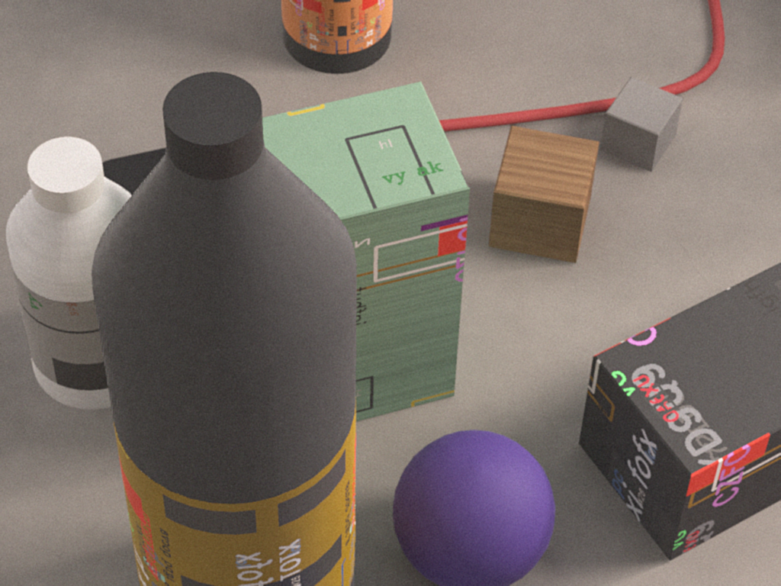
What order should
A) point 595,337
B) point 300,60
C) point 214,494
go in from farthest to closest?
1. point 300,60
2. point 595,337
3. point 214,494

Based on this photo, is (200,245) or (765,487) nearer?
(200,245)

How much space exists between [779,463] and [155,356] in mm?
326

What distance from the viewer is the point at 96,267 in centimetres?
67.5

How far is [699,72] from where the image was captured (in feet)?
3.44

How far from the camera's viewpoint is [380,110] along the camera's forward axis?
33.06 inches

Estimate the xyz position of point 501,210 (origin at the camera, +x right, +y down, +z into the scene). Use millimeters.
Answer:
(52, -39, 962)

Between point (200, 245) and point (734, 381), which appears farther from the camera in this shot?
point (734, 381)

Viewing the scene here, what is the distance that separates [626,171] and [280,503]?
1.180 ft

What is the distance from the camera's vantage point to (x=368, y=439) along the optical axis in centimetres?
91.8

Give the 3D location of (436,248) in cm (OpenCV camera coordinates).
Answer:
(1.9, -1.8, 84.0)

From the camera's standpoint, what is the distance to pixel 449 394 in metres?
0.93

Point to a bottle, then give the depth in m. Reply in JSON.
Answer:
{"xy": [62, 266], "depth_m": 0.848}

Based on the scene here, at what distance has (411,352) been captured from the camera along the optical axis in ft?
2.93

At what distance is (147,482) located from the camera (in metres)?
0.72

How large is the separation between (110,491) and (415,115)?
21.6 centimetres

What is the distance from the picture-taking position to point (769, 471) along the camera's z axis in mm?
869

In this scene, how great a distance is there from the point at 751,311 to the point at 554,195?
0.12 metres
